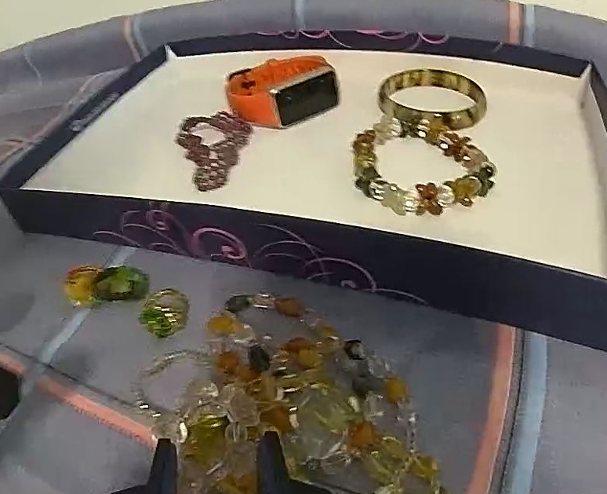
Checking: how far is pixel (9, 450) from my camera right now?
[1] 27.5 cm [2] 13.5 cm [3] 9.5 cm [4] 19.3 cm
2
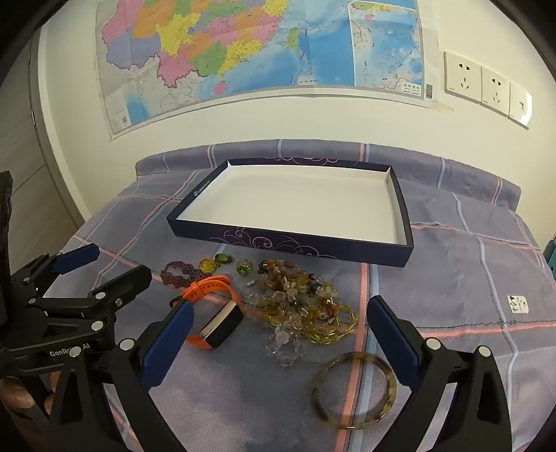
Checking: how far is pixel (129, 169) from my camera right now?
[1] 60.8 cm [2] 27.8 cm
1
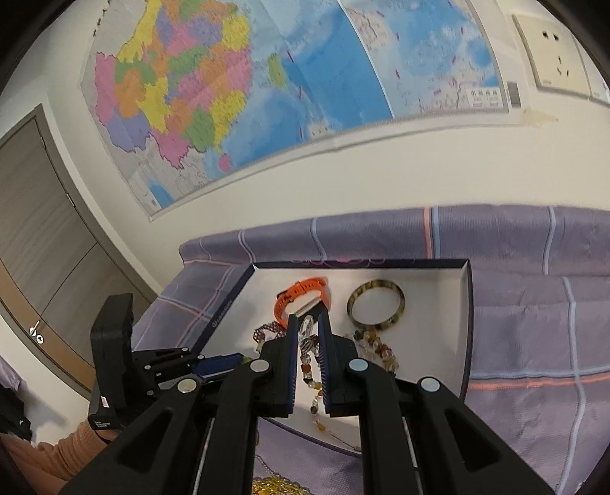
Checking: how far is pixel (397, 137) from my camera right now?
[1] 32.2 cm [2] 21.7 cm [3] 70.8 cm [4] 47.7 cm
2
